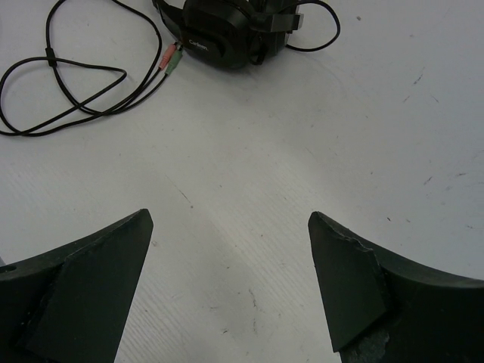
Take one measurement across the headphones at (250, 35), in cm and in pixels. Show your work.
Real span ≈ 20.7 cm
Edges: (172, 35), (339, 35)
Span in pixels = 339 − 172 = 167 px
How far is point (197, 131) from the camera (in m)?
0.311
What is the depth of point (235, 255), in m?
0.276
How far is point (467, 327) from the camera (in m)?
0.053
